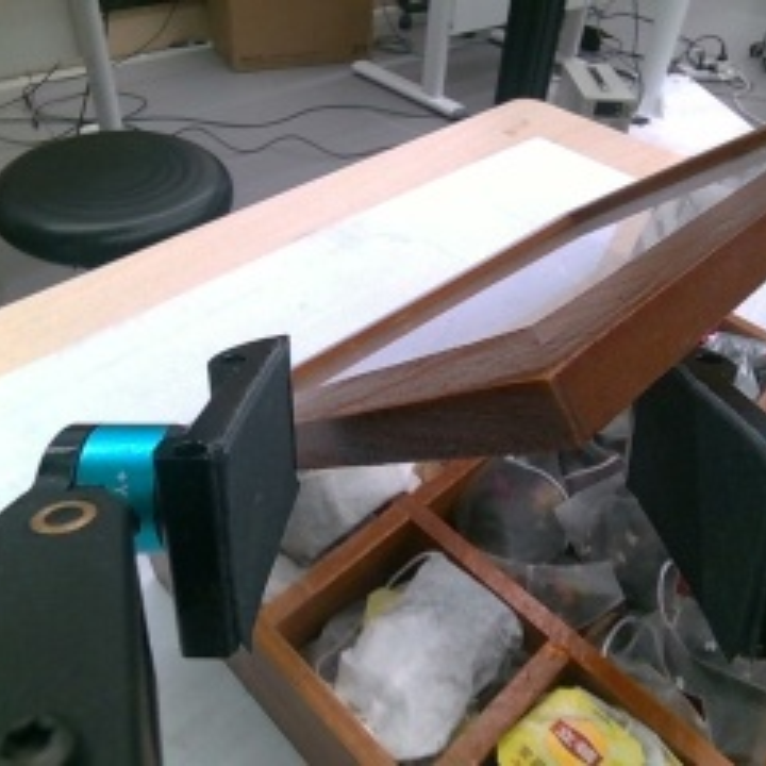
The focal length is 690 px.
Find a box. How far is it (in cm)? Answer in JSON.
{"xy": [272, 33], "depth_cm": 230.2}
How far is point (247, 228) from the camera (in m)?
0.47
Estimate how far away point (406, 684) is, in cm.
18.5
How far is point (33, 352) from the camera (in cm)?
36.5
